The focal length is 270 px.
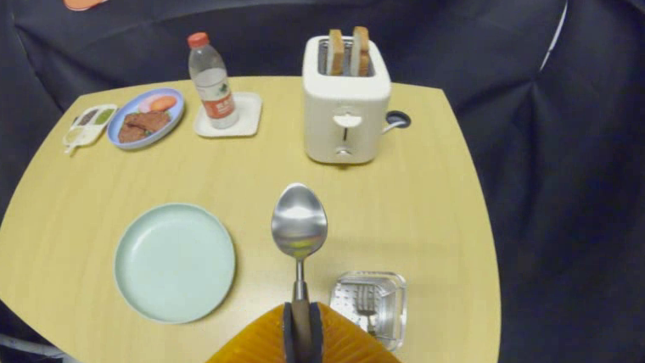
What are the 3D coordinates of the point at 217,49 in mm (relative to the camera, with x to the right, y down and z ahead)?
(-289, -431, 645)

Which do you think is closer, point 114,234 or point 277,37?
point 114,234

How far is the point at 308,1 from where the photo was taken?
529mm

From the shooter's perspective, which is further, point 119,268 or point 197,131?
point 197,131

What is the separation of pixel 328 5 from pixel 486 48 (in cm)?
43.5

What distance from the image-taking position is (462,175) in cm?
47.5

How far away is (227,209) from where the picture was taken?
1.369ft

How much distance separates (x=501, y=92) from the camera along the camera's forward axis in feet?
2.08

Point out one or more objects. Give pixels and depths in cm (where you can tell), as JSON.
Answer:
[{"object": "wire cutlery holder", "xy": [370, 303]}, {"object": "pale green plate", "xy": [174, 262], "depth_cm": 34.9}, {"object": "small sauce dish", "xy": [89, 126], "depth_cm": 50.7}, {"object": "white toaster", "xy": [345, 102], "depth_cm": 34.2}, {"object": "water bottle", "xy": [212, 81]}, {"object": "metal spoon", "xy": [298, 222], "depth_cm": 17.9}]

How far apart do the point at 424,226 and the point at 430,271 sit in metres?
0.08

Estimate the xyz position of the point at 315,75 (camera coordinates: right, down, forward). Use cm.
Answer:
(-0.9, -17.2, 35.8)

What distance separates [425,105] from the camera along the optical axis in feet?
2.01

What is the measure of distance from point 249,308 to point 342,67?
0.42 meters

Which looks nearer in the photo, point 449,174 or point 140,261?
point 140,261

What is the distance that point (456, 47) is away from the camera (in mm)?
583

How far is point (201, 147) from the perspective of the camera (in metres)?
0.50

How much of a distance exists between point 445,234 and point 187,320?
407 mm

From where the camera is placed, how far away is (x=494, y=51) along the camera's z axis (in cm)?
54.2
